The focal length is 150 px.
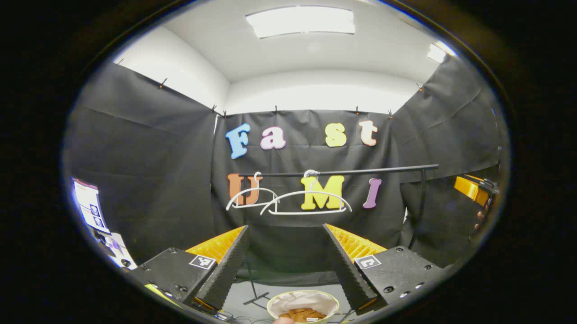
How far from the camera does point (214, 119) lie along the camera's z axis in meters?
1.321

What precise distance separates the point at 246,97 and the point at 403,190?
8.579 ft

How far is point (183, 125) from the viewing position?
3.168 feet

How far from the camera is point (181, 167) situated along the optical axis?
0.913m

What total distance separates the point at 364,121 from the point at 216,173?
1406mm

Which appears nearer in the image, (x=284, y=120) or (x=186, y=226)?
(x=186, y=226)

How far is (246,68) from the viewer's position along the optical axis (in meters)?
2.058

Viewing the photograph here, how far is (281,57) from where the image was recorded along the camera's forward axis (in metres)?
1.820

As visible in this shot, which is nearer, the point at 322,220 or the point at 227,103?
the point at 322,220

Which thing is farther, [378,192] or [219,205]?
[219,205]

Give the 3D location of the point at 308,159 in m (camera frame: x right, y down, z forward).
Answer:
(0.162, -0.052, 1.117)

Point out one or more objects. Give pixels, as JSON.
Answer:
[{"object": "rail", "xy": [342, 170]}, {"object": "hamper", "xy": [277, 302]}]

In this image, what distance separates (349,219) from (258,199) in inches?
29.22

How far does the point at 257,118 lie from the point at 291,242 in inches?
51.33

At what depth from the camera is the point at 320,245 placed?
0.964 metres

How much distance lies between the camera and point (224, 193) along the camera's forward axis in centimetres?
114.3

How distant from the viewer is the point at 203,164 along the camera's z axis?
1110mm

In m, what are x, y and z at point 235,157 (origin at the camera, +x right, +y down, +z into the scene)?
(-0.465, -0.078, 1.224)
